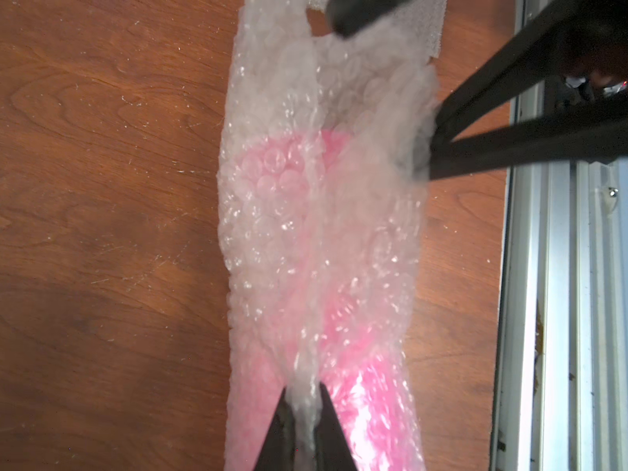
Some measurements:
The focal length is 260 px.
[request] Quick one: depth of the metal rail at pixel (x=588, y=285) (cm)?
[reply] 23.0 cm
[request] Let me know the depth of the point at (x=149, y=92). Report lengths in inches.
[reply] 8.1 in
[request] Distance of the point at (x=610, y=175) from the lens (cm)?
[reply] 26.3 cm
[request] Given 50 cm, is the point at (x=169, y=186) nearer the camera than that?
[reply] yes
